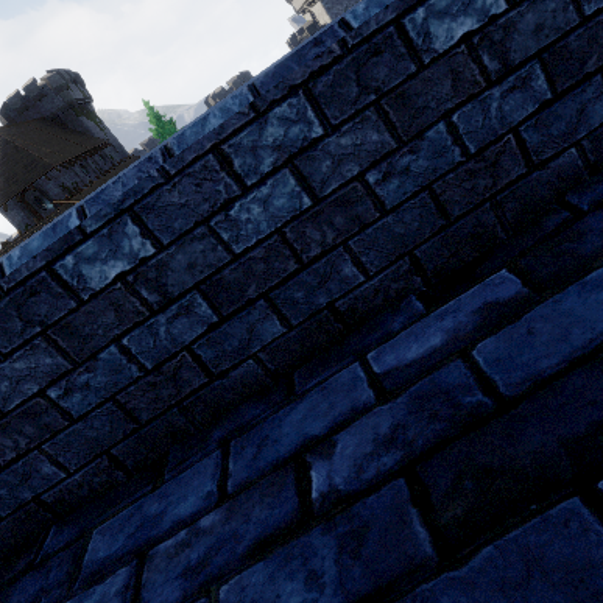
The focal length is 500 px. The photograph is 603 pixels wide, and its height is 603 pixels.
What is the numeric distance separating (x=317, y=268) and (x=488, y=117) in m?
0.84

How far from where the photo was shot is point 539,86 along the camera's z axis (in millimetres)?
1694

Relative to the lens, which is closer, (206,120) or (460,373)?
(460,373)

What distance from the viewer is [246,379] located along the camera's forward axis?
2.11 metres

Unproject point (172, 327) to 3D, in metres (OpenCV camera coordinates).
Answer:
(-0.50, 0.09, 1.98)

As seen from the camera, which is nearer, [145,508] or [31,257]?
[31,257]

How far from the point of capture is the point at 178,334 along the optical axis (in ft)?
6.53

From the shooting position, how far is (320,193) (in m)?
1.80

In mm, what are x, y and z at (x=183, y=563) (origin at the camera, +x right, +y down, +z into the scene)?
(-367, 805, 1689)

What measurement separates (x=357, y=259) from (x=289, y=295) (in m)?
0.30

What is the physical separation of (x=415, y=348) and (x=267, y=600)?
86 cm

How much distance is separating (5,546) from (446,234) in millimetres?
2313

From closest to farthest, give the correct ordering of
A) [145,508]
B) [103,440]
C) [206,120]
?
[206,120], [145,508], [103,440]

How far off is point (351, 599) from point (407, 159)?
1338 mm

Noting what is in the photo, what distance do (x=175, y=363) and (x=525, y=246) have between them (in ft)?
4.69

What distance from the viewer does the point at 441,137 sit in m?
1.74

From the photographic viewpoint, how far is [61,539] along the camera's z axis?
2219mm

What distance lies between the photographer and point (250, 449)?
189 centimetres

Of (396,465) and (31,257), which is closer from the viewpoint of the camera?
(396,465)

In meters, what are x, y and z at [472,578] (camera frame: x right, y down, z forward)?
(0.35, 0.55, 1.08)

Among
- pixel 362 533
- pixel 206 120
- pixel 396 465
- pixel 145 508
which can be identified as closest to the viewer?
pixel 362 533

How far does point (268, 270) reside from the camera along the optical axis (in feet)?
6.27

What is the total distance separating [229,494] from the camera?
1812 millimetres
